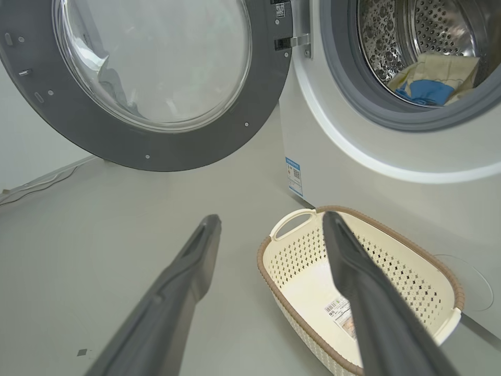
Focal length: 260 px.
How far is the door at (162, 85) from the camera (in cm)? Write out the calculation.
Real span ≈ 41.3 cm
Opposite edges: (15, 85), (283, 85)
Span in the image = 283 - 15 = 268 px
Distance from the camera = focal length · real span / span in the image = 260 · 41.3 / 268 = 40.1 cm
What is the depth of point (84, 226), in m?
0.792
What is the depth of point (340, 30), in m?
0.430
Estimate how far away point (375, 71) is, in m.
0.526
